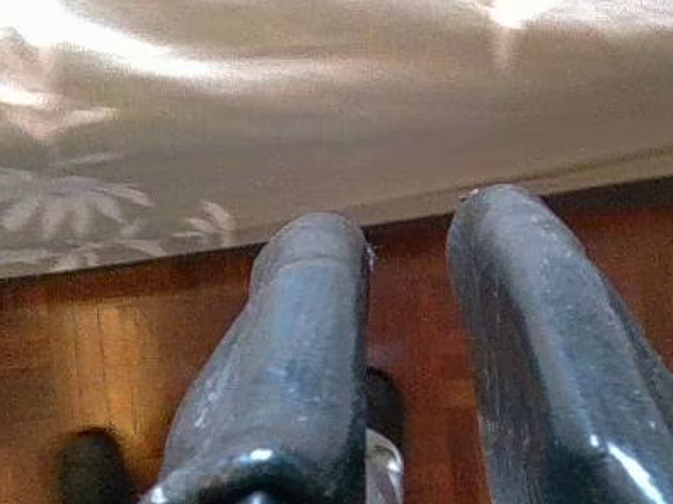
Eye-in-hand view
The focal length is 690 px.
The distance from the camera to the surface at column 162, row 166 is thirty-four centimetres.
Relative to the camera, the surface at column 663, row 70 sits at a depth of twenty-eight centimetres.
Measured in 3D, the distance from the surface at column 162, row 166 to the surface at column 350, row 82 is eleven centimetres.
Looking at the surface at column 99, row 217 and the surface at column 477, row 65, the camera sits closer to the surface at column 477, row 65.
